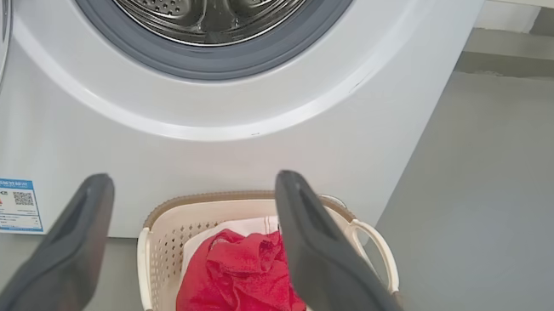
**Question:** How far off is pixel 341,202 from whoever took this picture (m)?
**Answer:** 0.61 meters

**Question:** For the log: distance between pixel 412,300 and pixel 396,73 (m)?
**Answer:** 0.35 meters

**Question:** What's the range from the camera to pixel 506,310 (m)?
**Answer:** 0.71 meters

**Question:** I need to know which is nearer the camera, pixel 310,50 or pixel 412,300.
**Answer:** pixel 310,50

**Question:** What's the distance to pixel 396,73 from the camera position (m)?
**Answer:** 0.51 meters

